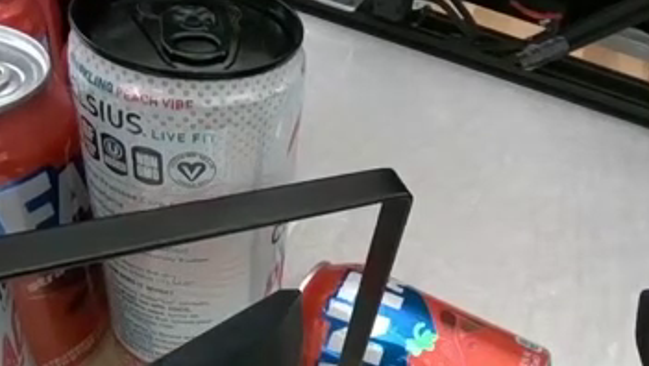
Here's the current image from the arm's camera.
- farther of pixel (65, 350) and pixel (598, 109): pixel (598, 109)
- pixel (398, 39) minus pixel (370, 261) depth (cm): 44.2
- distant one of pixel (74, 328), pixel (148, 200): pixel (74, 328)
